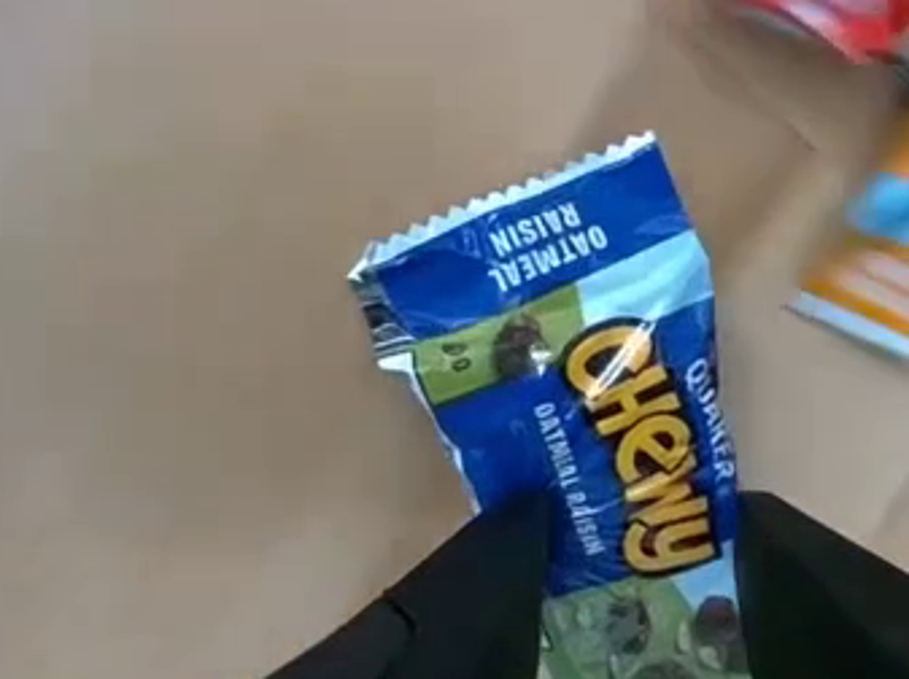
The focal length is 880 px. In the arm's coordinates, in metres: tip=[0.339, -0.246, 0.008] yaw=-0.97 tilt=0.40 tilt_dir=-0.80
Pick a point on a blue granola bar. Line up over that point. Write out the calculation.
Blue granola bar: at (562, 354)
Spot straight below the gripper: (651, 536)
Offset right in the picture ≈ -0.012 m
Offset up in the picture ≈ 0.025 m
Picture right, in the arm's axes = (cos(yaw), sin(yaw)) = (cos(-0.97), sin(-0.97)) = (0.565, -0.825)
Picture up, in the arm's axes = (-sin(yaw), cos(yaw)) = (0.825, 0.565)
Move = offset right × picture right + offset up × picture up = -0.012 × (0.565, -0.825) + 0.025 × (0.825, 0.565) = (0.014, 0.024) m
Goal = tip + move = (0.339, -0.246) + (0.014, 0.024) = (0.353, -0.222) m
Distance to move = √(0.014² + 0.024²) = 0.028 m
Lined up already (within 0.02 m)? 0.028 ≥ 0.02, so no
